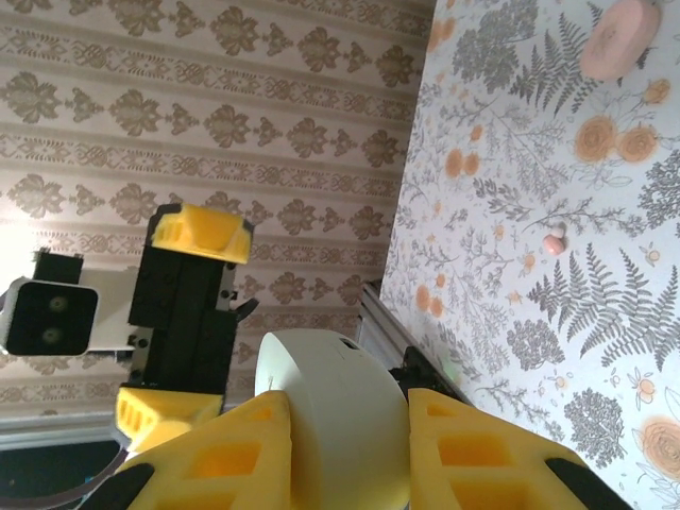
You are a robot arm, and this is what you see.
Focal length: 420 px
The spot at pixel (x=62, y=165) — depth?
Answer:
Approx. 622 mm.
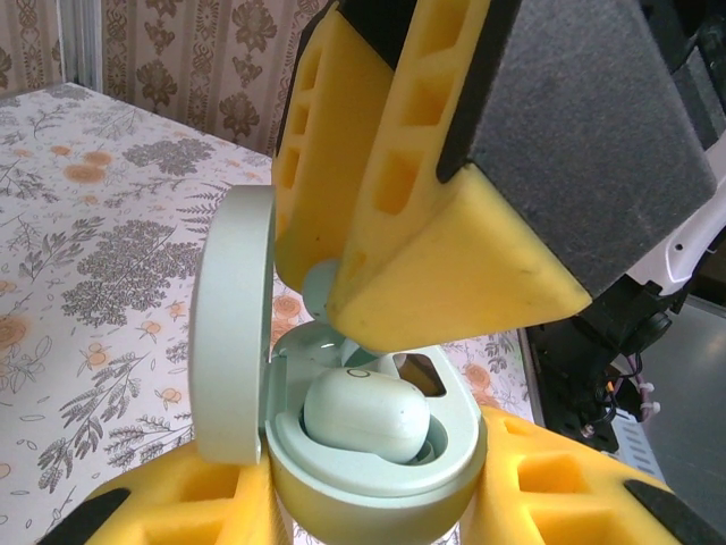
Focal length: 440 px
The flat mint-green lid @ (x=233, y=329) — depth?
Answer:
Approx. 58 mm.
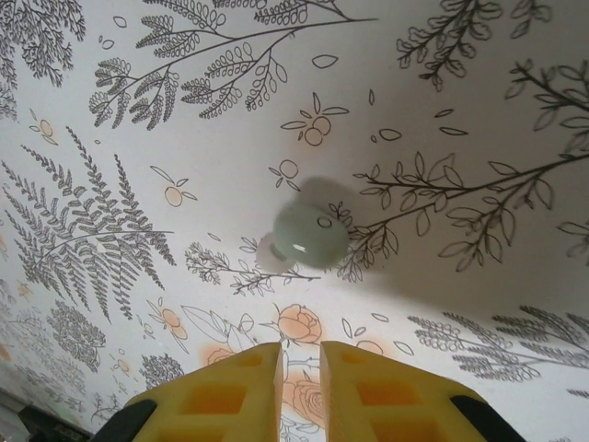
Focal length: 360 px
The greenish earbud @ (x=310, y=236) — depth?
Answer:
Approx. 101 mm.
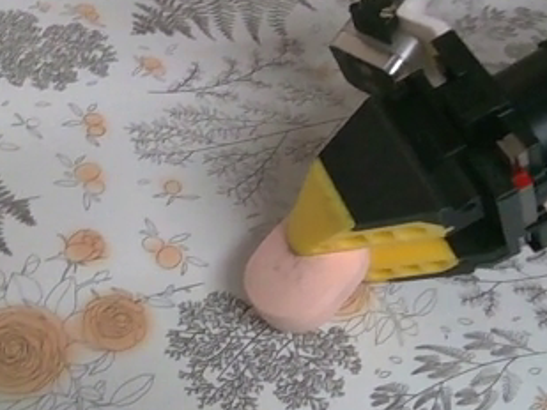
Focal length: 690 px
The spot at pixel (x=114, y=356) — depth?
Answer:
Approx. 281 mm.
